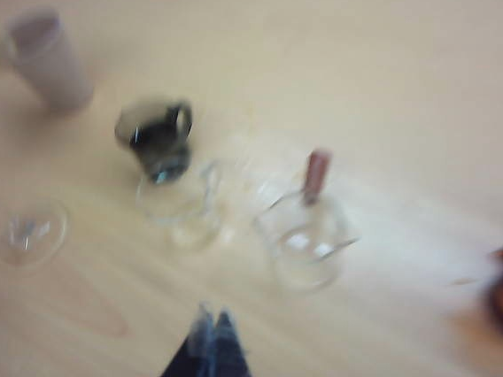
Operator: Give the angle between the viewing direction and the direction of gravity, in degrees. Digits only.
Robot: 32
